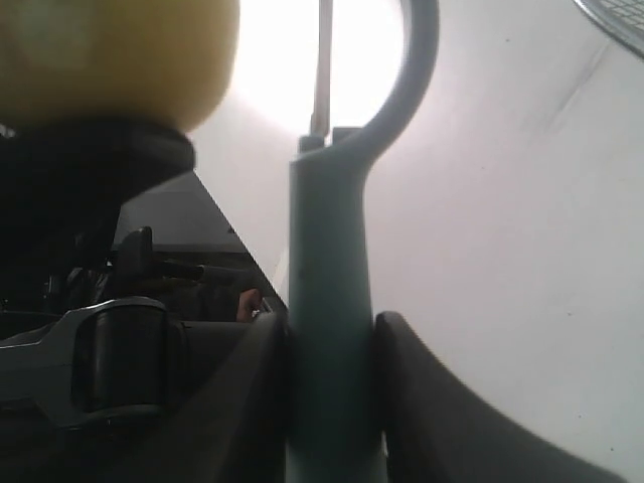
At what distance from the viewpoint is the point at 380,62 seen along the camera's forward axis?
1.337 feet

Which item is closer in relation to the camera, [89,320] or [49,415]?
[49,415]

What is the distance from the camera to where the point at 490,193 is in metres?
0.291

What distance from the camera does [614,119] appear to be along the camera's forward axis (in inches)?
9.33

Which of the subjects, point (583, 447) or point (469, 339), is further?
point (469, 339)

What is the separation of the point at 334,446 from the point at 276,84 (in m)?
0.534

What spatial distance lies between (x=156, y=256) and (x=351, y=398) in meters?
0.994

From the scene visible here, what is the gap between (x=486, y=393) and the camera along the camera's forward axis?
271 millimetres

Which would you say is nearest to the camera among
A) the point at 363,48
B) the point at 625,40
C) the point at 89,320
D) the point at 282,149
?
the point at 625,40

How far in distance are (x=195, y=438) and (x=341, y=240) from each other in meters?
0.050

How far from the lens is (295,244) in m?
0.108

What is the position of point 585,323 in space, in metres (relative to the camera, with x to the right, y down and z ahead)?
(0.123, 0.048, 0.232)

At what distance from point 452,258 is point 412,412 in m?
0.241

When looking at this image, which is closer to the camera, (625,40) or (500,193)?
(625,40)

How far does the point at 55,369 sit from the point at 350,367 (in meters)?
0.342

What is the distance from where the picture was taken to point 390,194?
36.9 centimetres

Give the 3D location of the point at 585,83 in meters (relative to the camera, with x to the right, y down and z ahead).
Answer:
(0.133, -0.070, 0.253)

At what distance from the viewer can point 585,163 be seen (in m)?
0.245

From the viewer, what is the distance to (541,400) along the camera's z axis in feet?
0.800

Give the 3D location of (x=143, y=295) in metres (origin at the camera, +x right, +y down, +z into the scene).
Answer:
(-0.361, 0.151, 1.015)

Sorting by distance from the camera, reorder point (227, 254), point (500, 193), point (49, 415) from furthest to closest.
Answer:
point (227, 254)
point (49, 415)
point (500, 193)

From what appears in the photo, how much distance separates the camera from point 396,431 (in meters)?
0.088

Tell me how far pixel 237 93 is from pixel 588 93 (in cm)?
52.2
